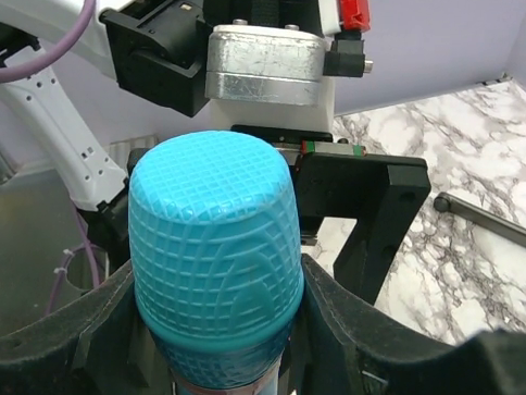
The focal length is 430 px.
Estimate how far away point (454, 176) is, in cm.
69.3
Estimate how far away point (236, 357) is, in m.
0.10
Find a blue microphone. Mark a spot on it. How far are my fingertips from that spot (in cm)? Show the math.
Where the fingertips would meet: pixel (227, 262), depth ≈ 14.9 cm
Blue microphone: pixel (215, 244), depth ≈ 8.8 cm
Ahead = object depth − fingertip depth = 8.8 − 14.9 = -6.1 cm
Right of the fingertips ≈ 0.0 cm
Down from the fingertips ≈ -1.2 cm
Distance = √(ahead² + right² + down²) = √((-6.1)² + 0.0² + (-1.2)²) = 6.2 cm
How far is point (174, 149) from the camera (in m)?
0.10
